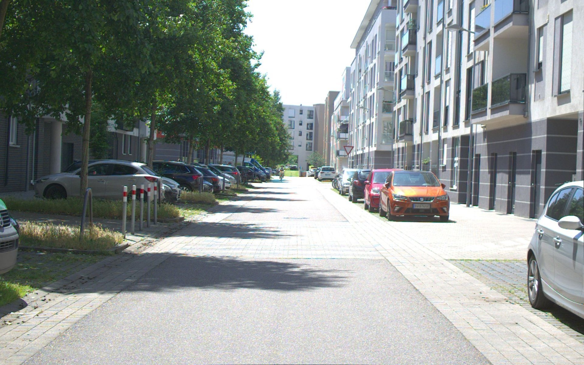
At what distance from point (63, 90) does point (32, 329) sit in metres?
16.8

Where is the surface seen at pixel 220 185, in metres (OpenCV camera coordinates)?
(-3.02, 0.28, 44.92)

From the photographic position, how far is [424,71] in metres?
68.5

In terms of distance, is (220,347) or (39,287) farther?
(39,287)

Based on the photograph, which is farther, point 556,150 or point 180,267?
point 556,150

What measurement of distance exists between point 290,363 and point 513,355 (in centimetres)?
187

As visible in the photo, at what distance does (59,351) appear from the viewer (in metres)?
8.38

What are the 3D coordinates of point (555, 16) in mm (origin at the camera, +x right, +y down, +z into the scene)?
(7890, -4796, 30984)

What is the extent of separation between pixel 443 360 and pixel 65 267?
8145 mm

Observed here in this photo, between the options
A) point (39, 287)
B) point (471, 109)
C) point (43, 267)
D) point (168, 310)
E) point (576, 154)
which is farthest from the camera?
point (471, 109)

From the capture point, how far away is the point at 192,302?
11424 millimetres

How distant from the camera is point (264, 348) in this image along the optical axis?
880 cm

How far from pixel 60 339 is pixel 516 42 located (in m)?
29.7

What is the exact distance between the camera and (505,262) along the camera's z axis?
17063mm

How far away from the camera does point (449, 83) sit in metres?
54.4

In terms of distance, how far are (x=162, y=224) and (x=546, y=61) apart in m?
13.9

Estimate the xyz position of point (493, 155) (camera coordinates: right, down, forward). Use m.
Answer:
(7.90, -0.90, 40.43)

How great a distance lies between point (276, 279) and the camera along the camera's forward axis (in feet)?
45.5

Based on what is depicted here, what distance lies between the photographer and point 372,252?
60.7 feet

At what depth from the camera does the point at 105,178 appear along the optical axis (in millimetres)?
32161

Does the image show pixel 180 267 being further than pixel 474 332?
Yes

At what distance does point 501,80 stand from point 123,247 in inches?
849

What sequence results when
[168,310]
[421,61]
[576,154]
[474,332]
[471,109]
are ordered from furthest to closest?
[421,61], [471,109], [576,154], [168,310], [474,332]
